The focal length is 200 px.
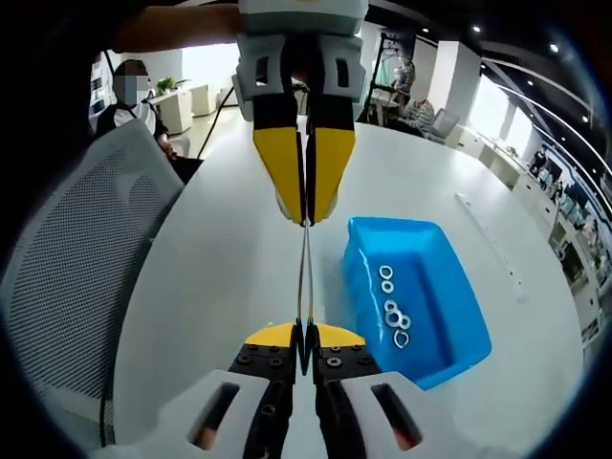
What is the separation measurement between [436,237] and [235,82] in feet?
0.81

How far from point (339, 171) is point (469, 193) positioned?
0.53 metres

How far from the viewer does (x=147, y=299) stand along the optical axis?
0.16 metres

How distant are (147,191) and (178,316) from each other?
20.2 cm

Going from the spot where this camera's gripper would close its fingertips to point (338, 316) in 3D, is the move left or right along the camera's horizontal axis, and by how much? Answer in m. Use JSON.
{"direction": "right", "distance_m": 0.026}

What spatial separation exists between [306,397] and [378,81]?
2085 millimetres

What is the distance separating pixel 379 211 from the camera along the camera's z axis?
298 mm

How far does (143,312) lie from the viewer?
5.86 inches

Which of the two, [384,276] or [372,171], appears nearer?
[384,276]

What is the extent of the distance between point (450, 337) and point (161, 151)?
1.574 ft

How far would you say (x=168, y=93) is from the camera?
85.03 inches

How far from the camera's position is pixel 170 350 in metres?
0.13

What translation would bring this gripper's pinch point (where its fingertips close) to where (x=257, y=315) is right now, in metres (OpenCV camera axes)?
(-0.050, 0.014, 0.047)

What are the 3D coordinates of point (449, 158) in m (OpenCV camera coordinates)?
(0.547, -0.289, 0.595)

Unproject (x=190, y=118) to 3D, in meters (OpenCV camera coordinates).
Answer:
(-2.025, -2.007, 2.662)

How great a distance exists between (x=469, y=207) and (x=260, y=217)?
44.6 centimetres

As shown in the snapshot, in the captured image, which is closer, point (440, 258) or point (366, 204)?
point (440, 258)

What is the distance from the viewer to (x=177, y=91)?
217.9 centimetres

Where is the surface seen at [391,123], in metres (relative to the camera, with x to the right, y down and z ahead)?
(0.923, -1.204, 1.845)

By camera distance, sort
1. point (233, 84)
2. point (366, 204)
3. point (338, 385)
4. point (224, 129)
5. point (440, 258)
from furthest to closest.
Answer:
point (224, 129), point (366, 204), point (440, 258), point (233, 84), point (338, 385)

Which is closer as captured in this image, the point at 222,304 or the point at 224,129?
the point at 222,304

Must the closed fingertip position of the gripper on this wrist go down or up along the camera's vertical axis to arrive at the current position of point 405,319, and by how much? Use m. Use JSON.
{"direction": "down", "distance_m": 0.026}

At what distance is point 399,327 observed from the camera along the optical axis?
0.17 meters

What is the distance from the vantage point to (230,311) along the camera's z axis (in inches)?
6.75

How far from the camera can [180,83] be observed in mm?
2541

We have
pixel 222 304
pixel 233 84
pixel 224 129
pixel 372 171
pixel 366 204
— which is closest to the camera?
pixel 233 84

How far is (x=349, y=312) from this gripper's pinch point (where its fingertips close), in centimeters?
7.0
